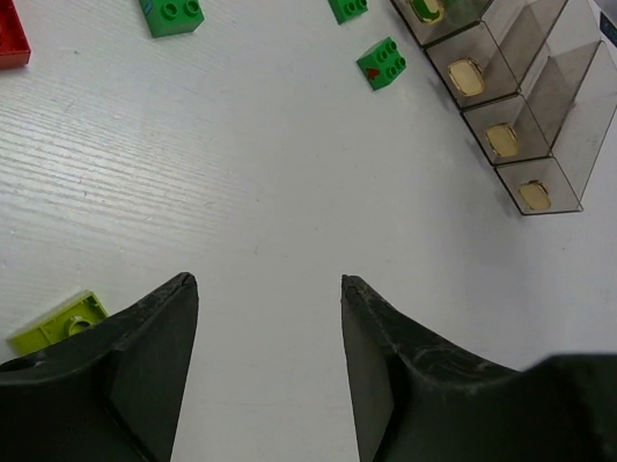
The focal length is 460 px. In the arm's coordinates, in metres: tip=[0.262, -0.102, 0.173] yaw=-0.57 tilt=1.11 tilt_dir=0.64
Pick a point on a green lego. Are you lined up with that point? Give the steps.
Green lego: pixel (170, 6)
Going straight down, the gripper lands at: (124, 283)
Gap right in the picture: about 0.014 m
Gap up in the picture: about 0.174 m
Picture right, in the arm's axes = (cos(yaw), sin(yaw)) = (cos(-0.57), sin(-0.57)) = (0.842, -0.540)
Picture up, in the arm's axes = (-sin(yaw), cos(yaw)) = (0.540, 0.842)
Move = gap right * picture right + gap up * picture up = 0.014 * (0.842, -0.540) + 0.174 * (0.540, 0.842) = (0.106, 0.139) m
Goal = tip + move = (0.262, -0.102) + (0.106, 0.139) = (0.368, 0.037) m
Length of the move = sqrt(0.106^2 + 0.139^2) = 0.175 m
Lined up (within 0.02 m)? 0.175 >= 0.02, so no
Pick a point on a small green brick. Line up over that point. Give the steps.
Small green brick: pixel (381, 64)
Going straight down, the gripper lands at: (124, 283)
Gap right in the picture: about 0.201 m
Gap up in the picture: about 0.188 m
Picture right, in the arm's axes = (cos(yaw), sin(yaw)) = (cos(-0.57), sin(-0.57)) = (0.842, -0.540)
Picture up, in the arm's axes = (-sin(yaw), cos(yaw)) = (0.540, 0.842)
Move = gap right * picture right + gap up * picture up = 0.201 * (0.842, -0.540) + 0.188 * (0.540, 0.842) = (0.271, 0.050) m
Goal = tip + move = (0.262, -0.102) + (0.271, 0.050) = (0.533, -0.052) m
Length of the move = sqrt(0.271^2 + 0.050^2) = 0.276 m
Already lined up (within 0.02 m)? 0.276 >= 0.02, so no
